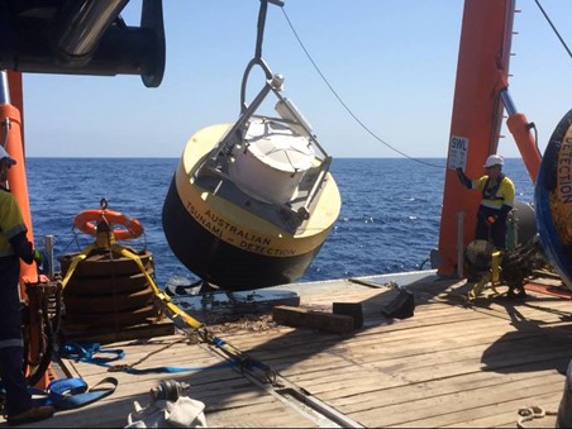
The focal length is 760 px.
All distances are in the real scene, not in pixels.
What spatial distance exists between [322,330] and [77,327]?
2.35 m

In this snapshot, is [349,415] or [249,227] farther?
[249,227]

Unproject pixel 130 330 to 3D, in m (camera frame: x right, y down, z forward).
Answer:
(-1.48, 1.11, 7.31)

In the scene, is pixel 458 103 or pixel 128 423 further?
pixel 458 103

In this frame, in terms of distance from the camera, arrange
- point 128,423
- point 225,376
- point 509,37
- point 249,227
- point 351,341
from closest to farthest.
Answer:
point 128,423 → point 225,376 → point 351,341 → point 249,227 → point 509,37

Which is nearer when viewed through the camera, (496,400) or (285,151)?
(496,400)

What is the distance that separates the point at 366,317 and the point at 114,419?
3.69 meters

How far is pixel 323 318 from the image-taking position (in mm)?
7519

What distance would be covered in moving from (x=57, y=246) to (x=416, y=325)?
15.7m

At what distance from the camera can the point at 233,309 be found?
861cm

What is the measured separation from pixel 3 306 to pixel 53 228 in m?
21.2

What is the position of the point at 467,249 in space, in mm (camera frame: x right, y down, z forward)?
(2392, 467, 9989)

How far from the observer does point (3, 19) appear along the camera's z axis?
456cm

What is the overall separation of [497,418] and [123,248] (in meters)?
3.98

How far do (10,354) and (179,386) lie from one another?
3.78 feet

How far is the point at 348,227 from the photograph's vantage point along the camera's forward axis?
3164 centimetres

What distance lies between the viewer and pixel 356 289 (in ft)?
32.6

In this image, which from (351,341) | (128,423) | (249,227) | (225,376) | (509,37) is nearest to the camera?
(128,423)

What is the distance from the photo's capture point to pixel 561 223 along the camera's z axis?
22.8 feet

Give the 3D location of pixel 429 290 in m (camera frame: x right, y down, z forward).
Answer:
(1.85, 0.98, 9.77)

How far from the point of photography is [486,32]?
10561 mm

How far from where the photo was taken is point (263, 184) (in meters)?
9.17

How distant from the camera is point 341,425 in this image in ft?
16.5
